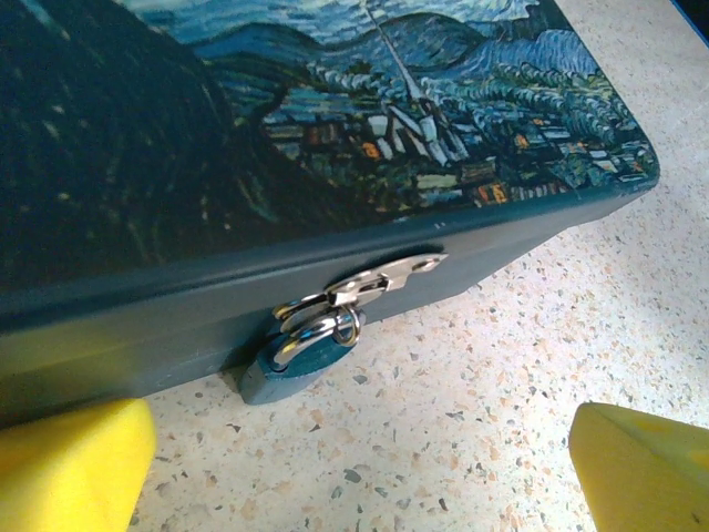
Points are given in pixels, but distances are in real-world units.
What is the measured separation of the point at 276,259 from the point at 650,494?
70 mm

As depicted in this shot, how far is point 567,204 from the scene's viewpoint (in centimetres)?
8.2

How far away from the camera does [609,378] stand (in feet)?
0.575

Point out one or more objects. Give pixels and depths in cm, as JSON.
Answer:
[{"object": "Starry Night box", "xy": [332, 133], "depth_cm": 6.7}, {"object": "worktop", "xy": [499, 388], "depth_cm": 14.9}]

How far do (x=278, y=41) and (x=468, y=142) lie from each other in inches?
1.44

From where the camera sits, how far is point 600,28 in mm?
354

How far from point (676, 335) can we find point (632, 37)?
0.997 feet

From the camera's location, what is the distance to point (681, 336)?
0.691 feet

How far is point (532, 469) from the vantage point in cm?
14.1

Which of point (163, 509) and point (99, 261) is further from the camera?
point (163, 509)

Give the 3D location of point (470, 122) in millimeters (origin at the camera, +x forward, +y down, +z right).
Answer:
(80, -27, 22)

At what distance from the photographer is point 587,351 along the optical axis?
0.578 ft

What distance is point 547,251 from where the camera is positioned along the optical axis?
0.636 feet

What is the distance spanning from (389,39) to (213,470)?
10.2 centimetres

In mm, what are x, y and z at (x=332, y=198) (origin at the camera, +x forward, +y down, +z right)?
(62, -10, -3)

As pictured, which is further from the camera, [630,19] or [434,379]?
[630,19]

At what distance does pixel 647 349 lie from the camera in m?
0.194

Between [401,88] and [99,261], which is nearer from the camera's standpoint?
[99,261]
